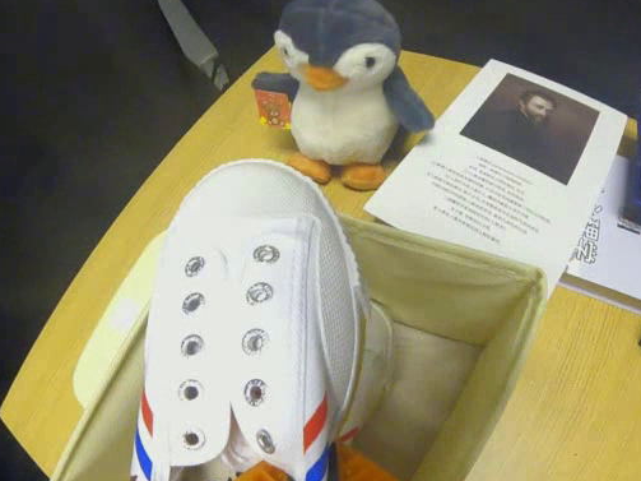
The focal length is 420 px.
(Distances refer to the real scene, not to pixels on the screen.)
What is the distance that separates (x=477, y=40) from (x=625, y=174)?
0.345 m

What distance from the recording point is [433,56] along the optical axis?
2.047 ft

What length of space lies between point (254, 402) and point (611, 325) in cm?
35.2

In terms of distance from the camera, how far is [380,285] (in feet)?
0.953

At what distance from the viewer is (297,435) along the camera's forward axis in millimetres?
110

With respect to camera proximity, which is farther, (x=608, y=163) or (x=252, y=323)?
(x=608, y=163)

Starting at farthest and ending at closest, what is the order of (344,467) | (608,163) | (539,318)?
1. (608,163)
2. (539,318)
3. (344,467)

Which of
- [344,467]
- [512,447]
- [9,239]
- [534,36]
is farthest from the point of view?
[9,239]

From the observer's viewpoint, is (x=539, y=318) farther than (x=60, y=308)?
No

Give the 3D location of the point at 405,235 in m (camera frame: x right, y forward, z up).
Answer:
(0.045, 0.218, 0.004)

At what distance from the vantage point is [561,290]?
0.345 m

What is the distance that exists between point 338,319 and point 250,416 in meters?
0.045

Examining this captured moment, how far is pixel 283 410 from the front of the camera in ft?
0.370

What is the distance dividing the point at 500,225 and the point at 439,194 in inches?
2.38

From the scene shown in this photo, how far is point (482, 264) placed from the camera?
0.201m

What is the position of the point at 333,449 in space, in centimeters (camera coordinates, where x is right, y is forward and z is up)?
(0.4, 11.5, -7.4)

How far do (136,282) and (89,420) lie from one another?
289mm

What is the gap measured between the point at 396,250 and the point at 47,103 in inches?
32.51

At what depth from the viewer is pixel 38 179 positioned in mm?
740

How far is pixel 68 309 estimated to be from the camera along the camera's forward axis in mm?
485

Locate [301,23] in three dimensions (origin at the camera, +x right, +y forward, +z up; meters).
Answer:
(-0.014, 0.295, 0.201)

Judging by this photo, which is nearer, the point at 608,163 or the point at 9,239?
the point at 608,163

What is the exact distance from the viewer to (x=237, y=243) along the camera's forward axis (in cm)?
14.4
